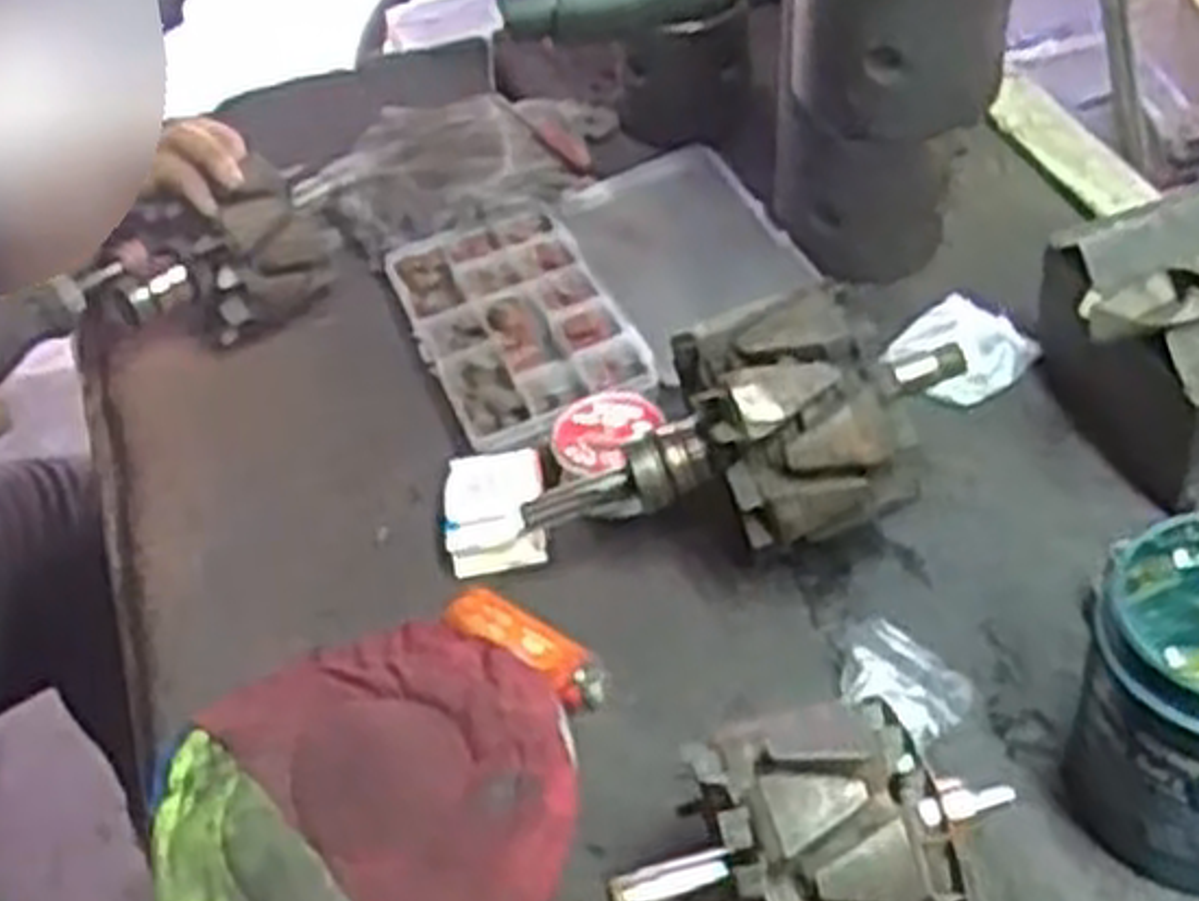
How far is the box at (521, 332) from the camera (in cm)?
82.5
